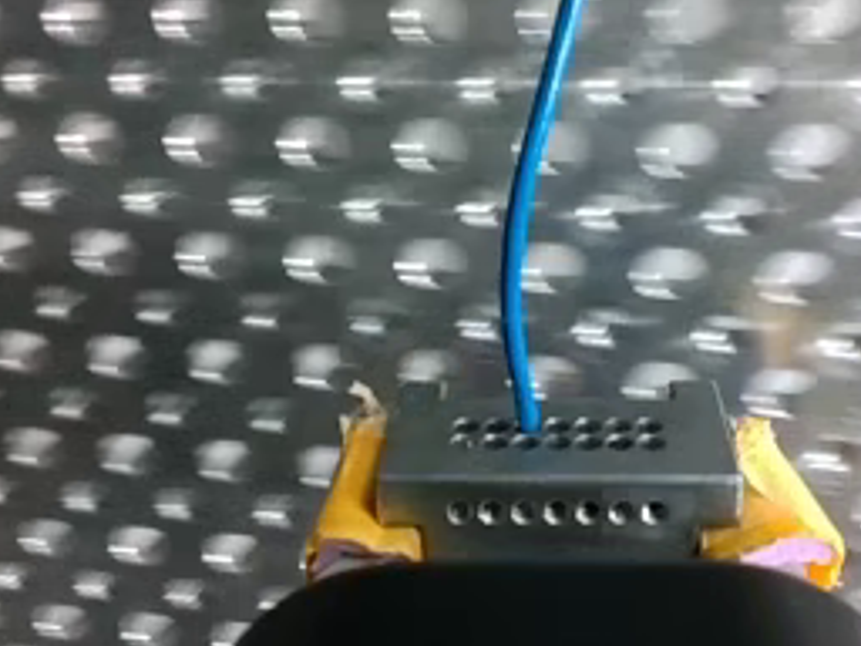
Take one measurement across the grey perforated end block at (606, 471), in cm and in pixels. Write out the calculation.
Actual size ≈ 4.0 cm
Edge pixels: (381, 471), (738, 471)
Size in pixels = 738 - 381 = 357 px
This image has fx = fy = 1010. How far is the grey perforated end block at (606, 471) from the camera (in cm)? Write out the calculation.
Depth = focal length × actual size / size in pixels = 1010 × 4.0 / 357 = 11.3 cm
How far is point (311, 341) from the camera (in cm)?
17.9
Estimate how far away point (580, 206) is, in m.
0.162
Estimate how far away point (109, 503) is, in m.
0.198
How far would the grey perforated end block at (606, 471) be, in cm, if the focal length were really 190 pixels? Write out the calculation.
Depth = focal length × actual size / size in pixels = 190 × 4.0 / 357 = 2.1 cm
